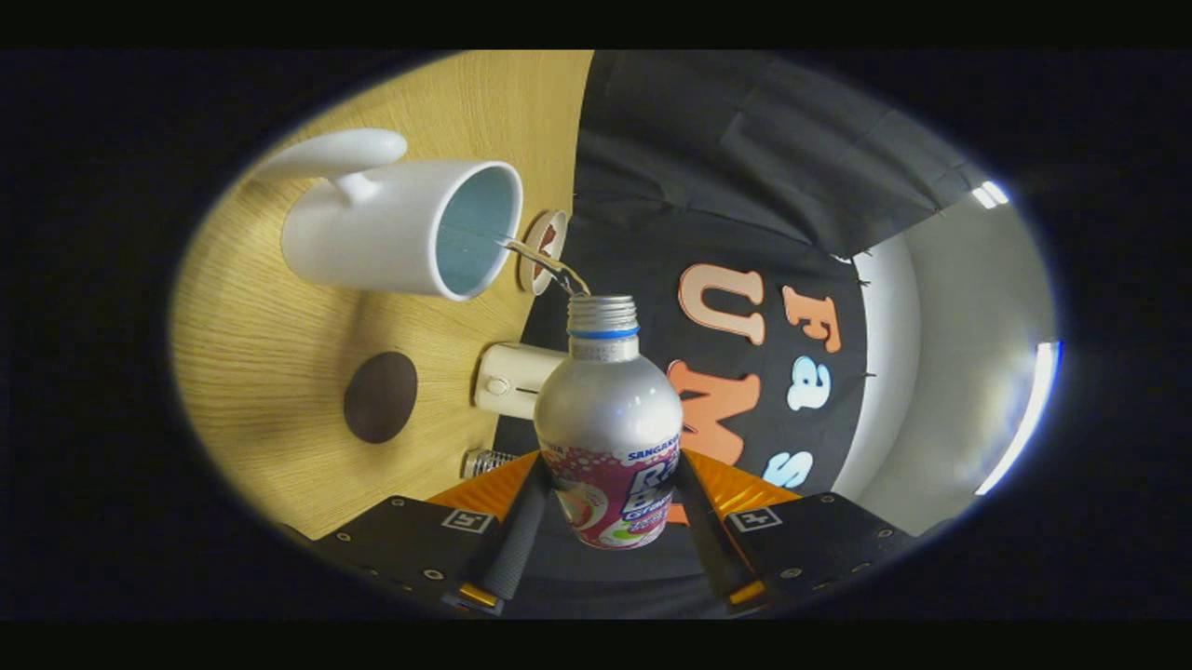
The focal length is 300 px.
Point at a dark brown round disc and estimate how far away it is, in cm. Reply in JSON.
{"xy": [383, 389], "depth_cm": 22.4}
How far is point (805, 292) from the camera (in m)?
0.873
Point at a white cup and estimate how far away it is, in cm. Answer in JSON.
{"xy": [395, 229], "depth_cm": 9.6}
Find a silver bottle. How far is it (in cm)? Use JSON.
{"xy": [610, 408], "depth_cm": 10.5}
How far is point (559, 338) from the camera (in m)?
0.782
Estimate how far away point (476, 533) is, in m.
0.066
